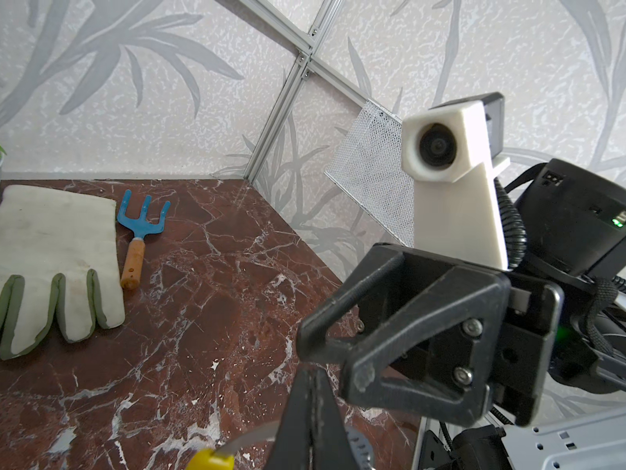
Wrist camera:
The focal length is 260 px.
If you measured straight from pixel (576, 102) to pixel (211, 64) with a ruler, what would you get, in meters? 0.714 meters
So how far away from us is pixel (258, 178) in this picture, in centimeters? 87.8 centimeters
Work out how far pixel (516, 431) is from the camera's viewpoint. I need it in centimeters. 34.2 centimeters
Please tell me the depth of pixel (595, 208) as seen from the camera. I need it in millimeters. 154 millimeters
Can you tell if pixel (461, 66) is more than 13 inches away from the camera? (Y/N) Y
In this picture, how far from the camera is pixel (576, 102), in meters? 0.486 meters
